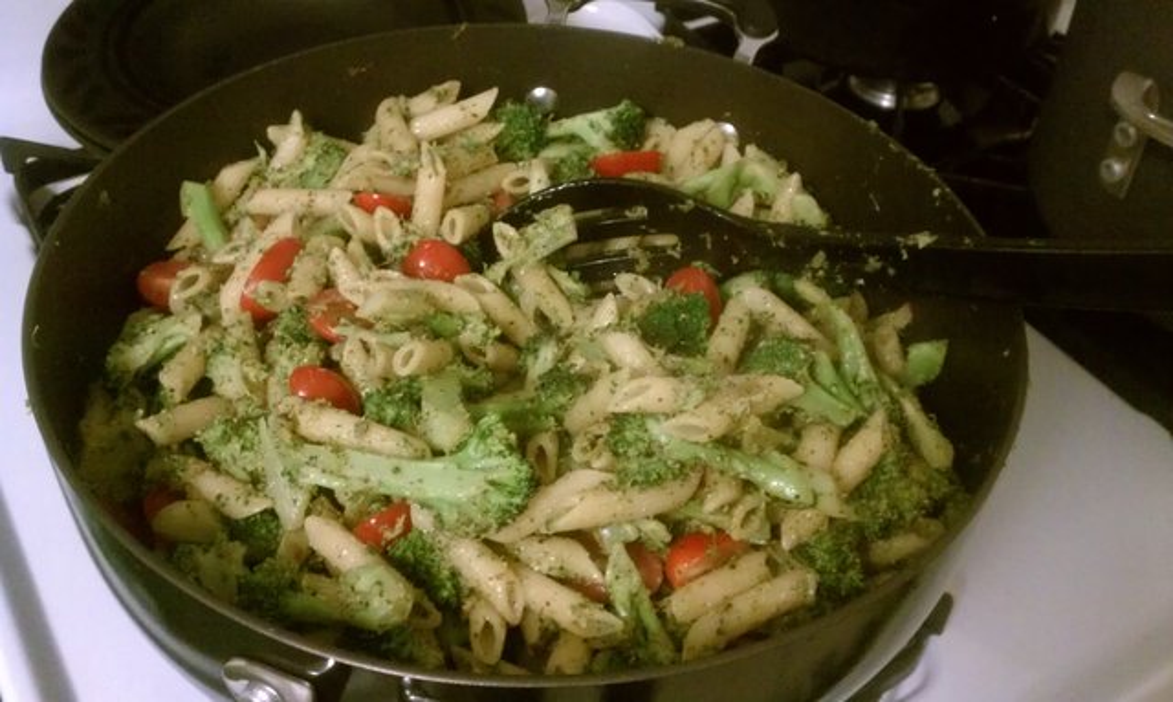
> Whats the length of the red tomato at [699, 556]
24 mm
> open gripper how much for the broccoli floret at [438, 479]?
32 mm
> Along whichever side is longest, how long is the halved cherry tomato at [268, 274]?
27 mm
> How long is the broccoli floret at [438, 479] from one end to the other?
66 mm
